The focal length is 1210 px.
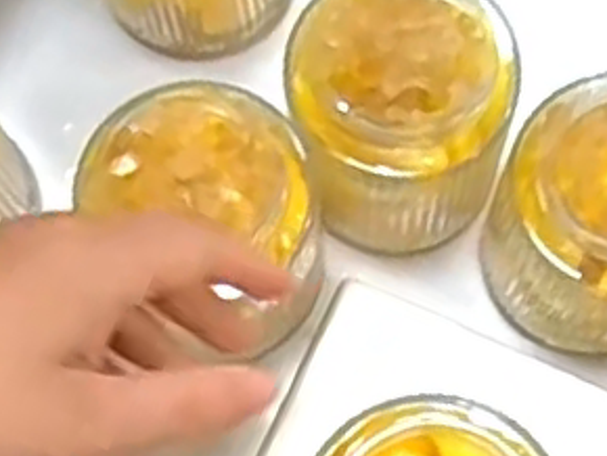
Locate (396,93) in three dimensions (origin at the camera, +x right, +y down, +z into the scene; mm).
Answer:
(33, -47, 429)

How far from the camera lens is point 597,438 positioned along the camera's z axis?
468 millimetres

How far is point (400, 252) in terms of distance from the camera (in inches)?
20.30

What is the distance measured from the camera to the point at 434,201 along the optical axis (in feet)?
1.686

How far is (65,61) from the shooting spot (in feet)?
1.864

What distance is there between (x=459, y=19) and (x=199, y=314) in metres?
0.150

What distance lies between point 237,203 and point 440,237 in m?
0.129

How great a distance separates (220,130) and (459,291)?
146 millimetres

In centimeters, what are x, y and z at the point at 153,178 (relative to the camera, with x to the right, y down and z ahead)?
(-5.2, -1.7, 42.2)

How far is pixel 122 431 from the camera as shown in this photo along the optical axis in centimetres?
29.8

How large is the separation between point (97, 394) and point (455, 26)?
8.19 inches

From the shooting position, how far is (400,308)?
1.612 ft

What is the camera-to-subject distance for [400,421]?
1.212ft

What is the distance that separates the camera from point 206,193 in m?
0.416

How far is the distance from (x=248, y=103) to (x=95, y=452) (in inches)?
7.69

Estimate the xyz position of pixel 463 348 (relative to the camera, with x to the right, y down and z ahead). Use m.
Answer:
(0.065, 0.049, 0.487)

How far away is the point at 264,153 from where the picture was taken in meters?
0.430
